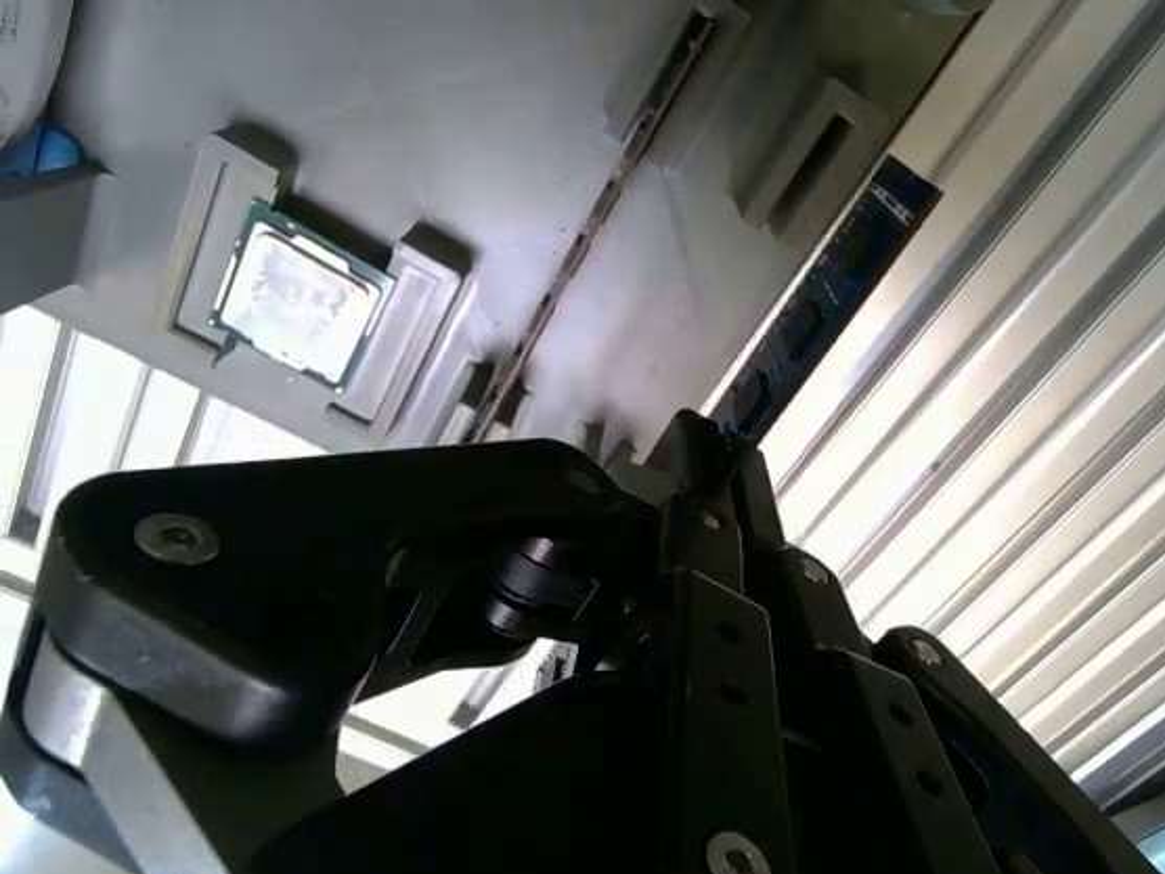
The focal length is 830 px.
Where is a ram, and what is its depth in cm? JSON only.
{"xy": [839, 283], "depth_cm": 14.2}
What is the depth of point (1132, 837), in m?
0.300
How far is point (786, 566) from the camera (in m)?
0.121
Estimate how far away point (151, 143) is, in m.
0.198
